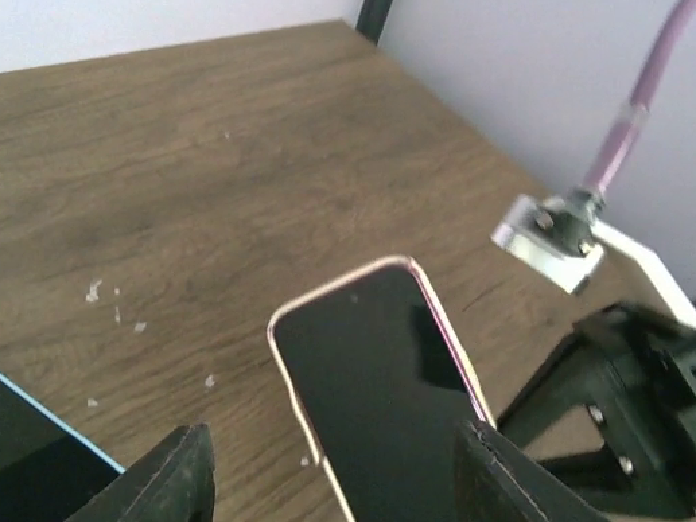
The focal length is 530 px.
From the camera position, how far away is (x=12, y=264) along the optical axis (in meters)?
0.382

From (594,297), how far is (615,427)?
376mm

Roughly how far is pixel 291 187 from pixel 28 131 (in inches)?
9.69

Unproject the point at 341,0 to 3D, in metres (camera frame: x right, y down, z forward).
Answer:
(-0.010, -0.374, 0.756)

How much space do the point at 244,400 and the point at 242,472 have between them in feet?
0.164

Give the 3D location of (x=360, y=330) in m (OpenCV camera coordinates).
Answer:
(0.005, 0.029, 0.221)

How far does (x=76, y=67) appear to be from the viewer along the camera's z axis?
544 millimetres

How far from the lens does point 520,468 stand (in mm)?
72

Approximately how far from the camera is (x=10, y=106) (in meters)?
0.483

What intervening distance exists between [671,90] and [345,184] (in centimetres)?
35.4

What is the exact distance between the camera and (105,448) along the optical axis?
0.322 metres

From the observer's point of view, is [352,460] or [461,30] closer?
[352,460]

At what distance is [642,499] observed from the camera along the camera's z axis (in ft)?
0.637

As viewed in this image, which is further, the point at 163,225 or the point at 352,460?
the point at 163,225

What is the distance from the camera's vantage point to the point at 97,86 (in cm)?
53.4

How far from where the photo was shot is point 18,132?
46.5 cm

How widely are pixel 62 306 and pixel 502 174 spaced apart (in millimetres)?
488

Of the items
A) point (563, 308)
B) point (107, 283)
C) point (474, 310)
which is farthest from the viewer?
point (563, 308)

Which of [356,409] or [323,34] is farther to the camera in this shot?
[323,34]

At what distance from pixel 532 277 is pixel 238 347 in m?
0.303

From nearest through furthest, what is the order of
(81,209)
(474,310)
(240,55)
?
(81,209)
(474,310)
(240,55)

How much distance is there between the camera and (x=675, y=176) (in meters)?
0.580

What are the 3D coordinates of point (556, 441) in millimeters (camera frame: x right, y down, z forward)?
(163, 142, 416)
